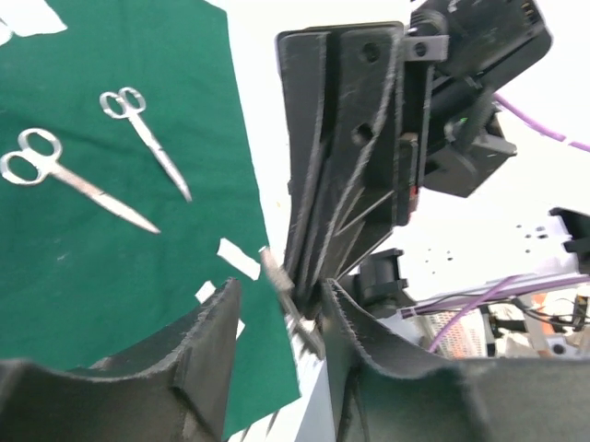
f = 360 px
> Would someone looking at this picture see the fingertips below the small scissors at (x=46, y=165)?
Yes.
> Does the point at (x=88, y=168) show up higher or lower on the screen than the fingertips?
Higher.
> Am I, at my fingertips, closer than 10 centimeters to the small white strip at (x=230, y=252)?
No.
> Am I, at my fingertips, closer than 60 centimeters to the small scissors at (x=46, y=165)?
Yes.
